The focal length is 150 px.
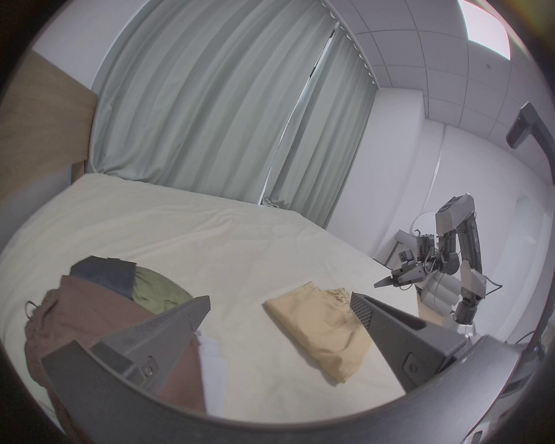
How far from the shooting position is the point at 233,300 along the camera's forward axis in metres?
0.318

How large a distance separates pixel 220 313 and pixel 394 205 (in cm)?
241.5

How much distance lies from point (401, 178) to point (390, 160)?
0.991 ft

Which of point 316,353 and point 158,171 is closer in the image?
point 316,353

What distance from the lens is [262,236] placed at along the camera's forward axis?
73.6 centimetres

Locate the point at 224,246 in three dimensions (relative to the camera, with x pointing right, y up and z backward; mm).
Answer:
(-191, -87, -516)

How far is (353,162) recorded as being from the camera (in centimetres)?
208.1

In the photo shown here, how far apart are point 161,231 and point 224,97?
1002 millimetres

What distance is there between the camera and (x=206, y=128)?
88.5cm

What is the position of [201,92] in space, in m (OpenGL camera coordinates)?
(-0.509, 0.869, -0.731)

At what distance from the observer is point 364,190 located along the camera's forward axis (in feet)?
6.631

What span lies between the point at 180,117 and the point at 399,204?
108.85 inches

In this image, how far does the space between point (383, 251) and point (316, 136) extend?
1999 mm

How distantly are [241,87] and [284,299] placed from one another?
1.324m

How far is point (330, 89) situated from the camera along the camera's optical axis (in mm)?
1250

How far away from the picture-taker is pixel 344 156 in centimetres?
193.5

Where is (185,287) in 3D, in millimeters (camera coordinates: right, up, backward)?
(-207, -147, -288)

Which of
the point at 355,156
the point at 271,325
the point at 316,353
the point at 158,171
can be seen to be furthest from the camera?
the point at 355,156

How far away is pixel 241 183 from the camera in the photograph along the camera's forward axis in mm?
1279

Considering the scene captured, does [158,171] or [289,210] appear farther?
[289,210]

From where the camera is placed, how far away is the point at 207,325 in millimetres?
233

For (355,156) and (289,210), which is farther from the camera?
(355,156)

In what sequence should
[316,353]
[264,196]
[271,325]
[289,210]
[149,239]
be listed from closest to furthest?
[316,353], [271,325], [149,239], [264,196], [289,210]
